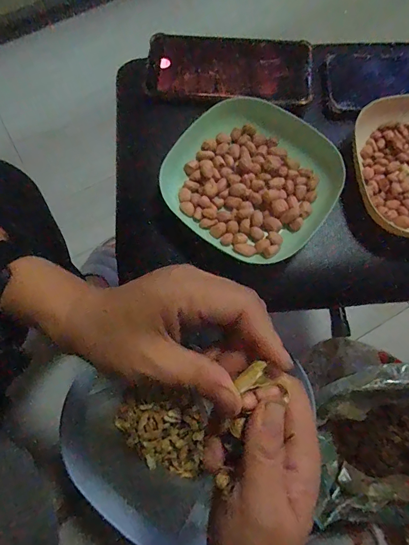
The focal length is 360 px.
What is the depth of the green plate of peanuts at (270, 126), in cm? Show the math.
Edge pixels: (188, 127), (317, 230)
Physical span ~ 14.5 cm
Span in pixels = sqrt((317 - 188)**2 + (230 - 127)**2) = 165 px
Depth = focal length * physical span / span in pixels = 360 * 14.5 / 165 = 31.6 cm
